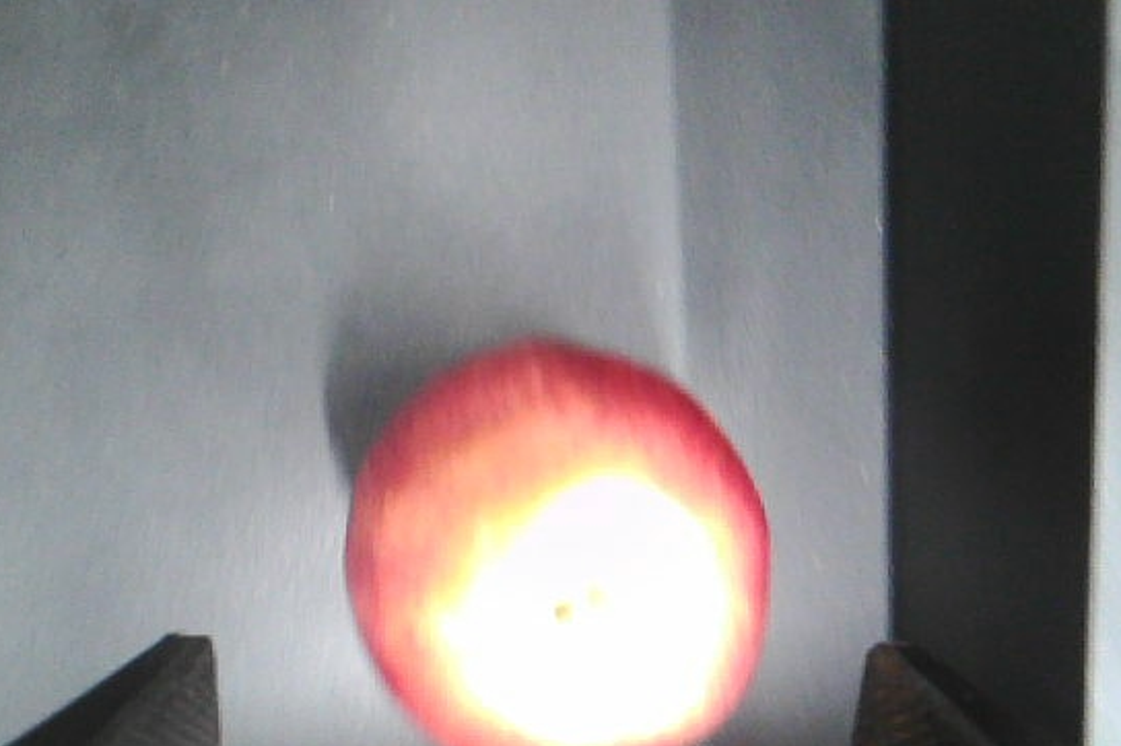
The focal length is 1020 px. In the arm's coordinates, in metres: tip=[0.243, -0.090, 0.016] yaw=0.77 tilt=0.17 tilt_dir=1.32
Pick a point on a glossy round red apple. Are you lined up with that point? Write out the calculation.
Glossy round red apple: at (559, 565)
Spot straight below the gripper: (515, 579)
Error right in the image ≈ 0.007 m
Error up in the image ≈ 0.002 m
Image right, in the arm's axes = (cos(yaw), sin(yaw)) = (cos(0.77), sin(0.77)) = (0.718, 0.696)
Image up, in the arm's axes = (-sin(yaw), cos(yaw)) = (-0.696, 0.718)
Move = error right × image right + error up × image up = 0.007 × (0.718, 0.696) + 0.002 × (-0.696, 0.718) = (0.004, 0.006) m
Target = tip + move = (0.243, -0.090) + (0.004, 0.006) = (0.247, -0.084) m
Distance to move = √(0.004² + 0.006²) = 0.007 m
Lined up (within 0.02 m)? 0.007 < 0.02, so yes
